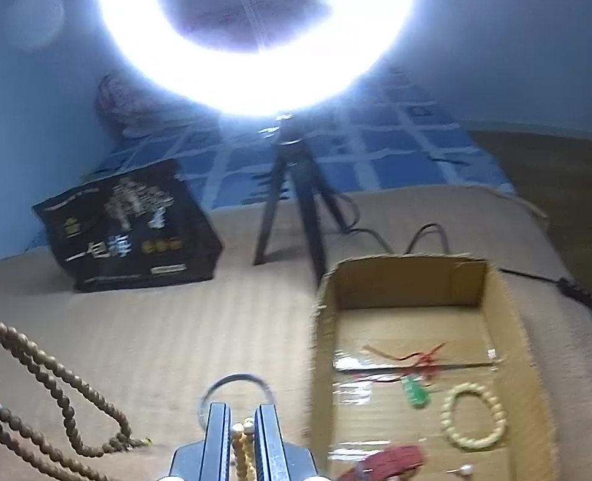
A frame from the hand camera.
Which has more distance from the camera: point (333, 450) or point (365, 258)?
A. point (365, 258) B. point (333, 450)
A. point (365, 258)

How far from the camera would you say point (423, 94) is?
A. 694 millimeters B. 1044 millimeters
B. 1044 millimeters

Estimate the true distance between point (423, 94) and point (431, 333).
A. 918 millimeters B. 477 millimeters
A. 918 millimeters

